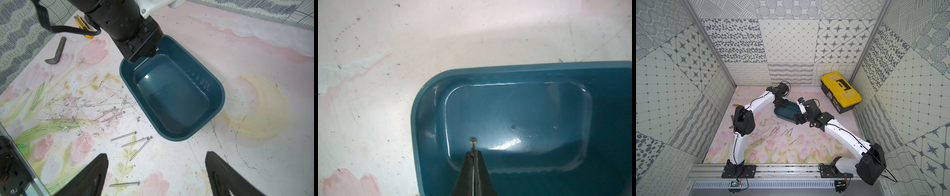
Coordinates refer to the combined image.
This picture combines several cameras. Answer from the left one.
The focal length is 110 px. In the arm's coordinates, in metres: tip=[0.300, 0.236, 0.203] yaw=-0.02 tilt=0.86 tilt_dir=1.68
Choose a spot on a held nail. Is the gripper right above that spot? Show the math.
Held nail: at (141, 63)
Spot straight below the gripper: (166, 149)
Error right in the image ≈ -0.074 m
Error up in the image ≈ 0.231 m
Image right, in the arm's axes = (cos(yaw), sin(yaw)) = (cos(-0.02), sin(-0.02)) = (1.000, -0.020)
Image up, in the arm's axes = (-sin(yaw), cos(yaw)) = (0.020, 1.000)
Move = error right · image right + error up · image up = -0.074 · (1.000, -0.020) + 0.231 · (0.020, 1.000) = (-0.069, 0.232) m
New position = tip + move = (0.300, 0.236) + (-0.069, 0.232) = (0.231, 0.468) m
Distance to move = √((-0.069)² + 0.232²) = 0.242 m
Lined up (within 0.02 m)? 0.242 ≥ 0.02, so no
